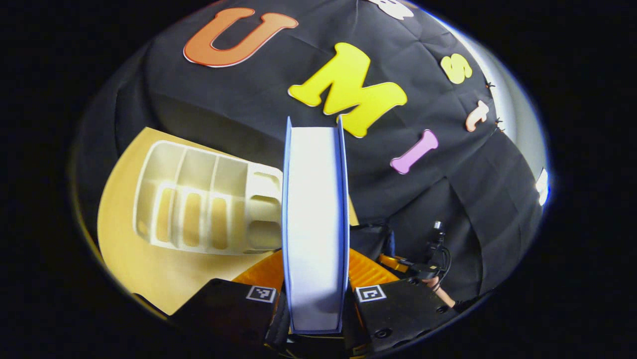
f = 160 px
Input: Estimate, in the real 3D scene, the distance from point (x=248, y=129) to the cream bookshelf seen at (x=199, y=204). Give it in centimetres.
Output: 31.7
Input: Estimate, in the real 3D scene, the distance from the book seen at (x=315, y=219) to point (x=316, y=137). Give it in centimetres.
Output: 6.5
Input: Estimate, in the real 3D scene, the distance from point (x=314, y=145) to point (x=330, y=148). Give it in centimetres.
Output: 1.1
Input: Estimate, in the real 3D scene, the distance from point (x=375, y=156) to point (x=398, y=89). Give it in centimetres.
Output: 35.7
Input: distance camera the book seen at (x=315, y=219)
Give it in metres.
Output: 0.095
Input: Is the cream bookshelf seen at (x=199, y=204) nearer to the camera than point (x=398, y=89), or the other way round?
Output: cream bookshelf seen at (x=199, y=204)
